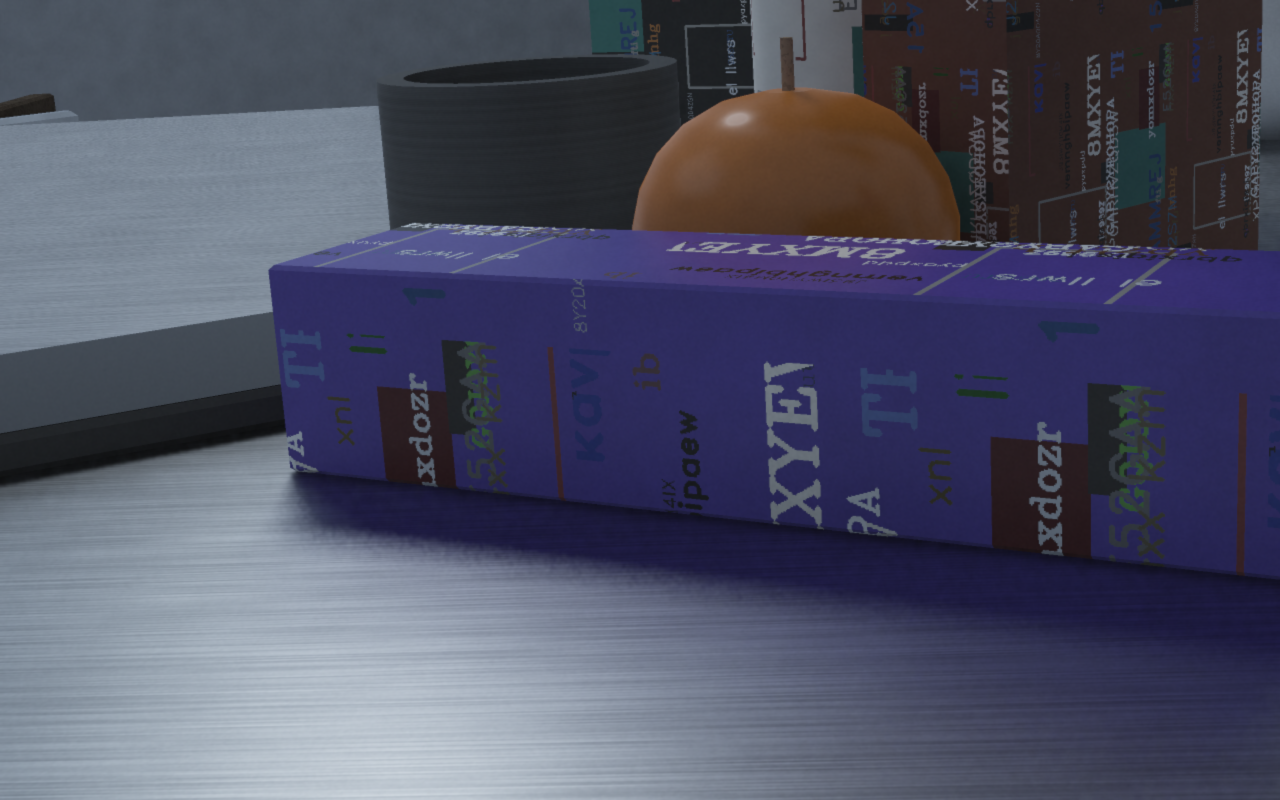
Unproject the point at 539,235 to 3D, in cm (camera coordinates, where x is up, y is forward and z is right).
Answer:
(3.1, 36.4, -1.9)

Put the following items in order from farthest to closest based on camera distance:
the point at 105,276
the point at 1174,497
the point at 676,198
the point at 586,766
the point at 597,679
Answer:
1. the point at 105,276
2. the point at 676,198
3. the point at 1174,497
4. the point at 597,679
5. the point at 586,766

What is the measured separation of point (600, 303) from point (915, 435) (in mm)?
57

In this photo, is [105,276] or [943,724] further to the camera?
[105,276]

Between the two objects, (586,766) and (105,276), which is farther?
(105,276)

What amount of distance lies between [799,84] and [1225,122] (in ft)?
0.329

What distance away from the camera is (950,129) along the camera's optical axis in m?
0.396

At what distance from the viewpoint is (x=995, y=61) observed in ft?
1.259

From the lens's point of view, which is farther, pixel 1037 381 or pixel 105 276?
pixel 105 276

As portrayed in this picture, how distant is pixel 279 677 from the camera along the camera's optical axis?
26.4cm

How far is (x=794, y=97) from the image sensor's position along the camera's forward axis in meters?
0.374

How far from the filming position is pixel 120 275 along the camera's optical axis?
57.1 cm

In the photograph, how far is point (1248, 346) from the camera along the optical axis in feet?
0.883

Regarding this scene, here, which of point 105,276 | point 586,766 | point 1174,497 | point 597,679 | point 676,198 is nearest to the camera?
point 586,766

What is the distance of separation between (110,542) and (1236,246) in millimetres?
261

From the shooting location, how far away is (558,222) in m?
0.569

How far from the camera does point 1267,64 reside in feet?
2.150

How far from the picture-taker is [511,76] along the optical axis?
2.099 ft

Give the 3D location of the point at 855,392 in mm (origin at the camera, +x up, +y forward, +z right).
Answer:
(1, 300, 33)

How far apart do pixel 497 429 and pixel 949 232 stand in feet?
0.326

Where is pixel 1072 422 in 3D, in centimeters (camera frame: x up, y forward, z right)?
(-0.3, 28.4, 6.3)

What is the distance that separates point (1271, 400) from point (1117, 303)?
25 mm

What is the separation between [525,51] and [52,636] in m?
3.957
